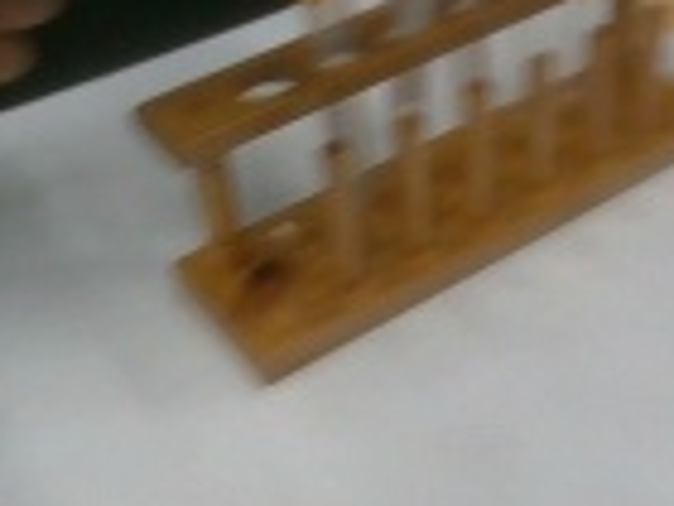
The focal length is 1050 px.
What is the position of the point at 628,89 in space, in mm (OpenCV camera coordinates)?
(125, -70, 444)

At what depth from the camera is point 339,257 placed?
375 millimetres

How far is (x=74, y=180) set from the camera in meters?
0.479

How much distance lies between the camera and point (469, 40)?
1.263ft

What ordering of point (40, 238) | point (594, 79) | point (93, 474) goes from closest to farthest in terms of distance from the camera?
point (93, 474) → point (594, 79) → point (40, 238)

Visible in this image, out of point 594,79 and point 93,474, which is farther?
point 594,79

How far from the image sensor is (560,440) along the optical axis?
334 millimetres

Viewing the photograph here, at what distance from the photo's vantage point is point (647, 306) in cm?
37.7

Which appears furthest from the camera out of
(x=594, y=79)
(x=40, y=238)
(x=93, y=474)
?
(x=40, y=238)

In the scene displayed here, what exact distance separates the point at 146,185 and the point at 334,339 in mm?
142

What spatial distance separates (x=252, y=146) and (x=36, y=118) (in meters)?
0.122

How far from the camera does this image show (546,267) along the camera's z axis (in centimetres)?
40.0

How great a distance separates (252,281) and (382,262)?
4.9cm

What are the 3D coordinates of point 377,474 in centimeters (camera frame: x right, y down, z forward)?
(1.3, 7.0, 33.1)

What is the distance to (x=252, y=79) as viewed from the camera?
1.220ft

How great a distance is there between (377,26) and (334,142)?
2.52 inches

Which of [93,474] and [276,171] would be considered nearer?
[93,474]

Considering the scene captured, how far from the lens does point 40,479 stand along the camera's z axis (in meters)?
0.344

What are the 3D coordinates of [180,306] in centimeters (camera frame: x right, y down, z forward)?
(-6.0, 2.0, 40.4)

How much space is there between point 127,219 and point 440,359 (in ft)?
0.526

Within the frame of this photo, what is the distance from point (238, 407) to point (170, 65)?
25.5 cm

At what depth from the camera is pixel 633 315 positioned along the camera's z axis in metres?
0.375

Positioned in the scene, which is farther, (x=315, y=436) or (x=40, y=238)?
(x=40, y=238)
